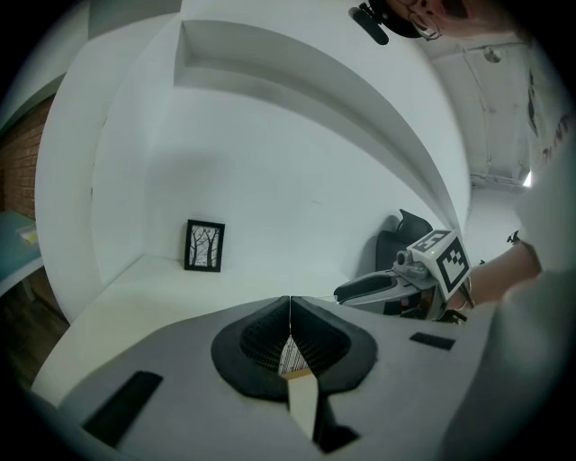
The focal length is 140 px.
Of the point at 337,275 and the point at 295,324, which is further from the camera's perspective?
the point at 337,275

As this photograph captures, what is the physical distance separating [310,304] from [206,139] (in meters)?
0.476

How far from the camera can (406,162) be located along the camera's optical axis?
0.642 metres

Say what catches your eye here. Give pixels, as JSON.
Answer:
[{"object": "card", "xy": [291, 357]}]

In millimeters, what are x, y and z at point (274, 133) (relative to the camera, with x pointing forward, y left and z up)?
(384, 50, 311)

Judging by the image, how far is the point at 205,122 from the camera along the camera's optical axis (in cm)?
30.6

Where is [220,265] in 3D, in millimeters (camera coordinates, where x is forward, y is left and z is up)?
(396, 220, -112)

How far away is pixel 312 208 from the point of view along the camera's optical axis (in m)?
0.492

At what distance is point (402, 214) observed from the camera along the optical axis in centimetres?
59.2

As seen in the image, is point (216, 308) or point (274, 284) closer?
point (216, 308)

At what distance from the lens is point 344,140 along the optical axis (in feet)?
1.547

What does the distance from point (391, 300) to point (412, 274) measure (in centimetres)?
5.1

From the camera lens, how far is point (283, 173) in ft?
1.401

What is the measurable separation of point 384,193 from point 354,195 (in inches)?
9.28

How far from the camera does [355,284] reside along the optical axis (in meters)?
0.183

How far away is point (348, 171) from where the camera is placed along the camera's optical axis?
20.10 inches

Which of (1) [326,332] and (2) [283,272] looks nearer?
(1) [326,332]

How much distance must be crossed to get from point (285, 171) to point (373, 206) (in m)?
0.471
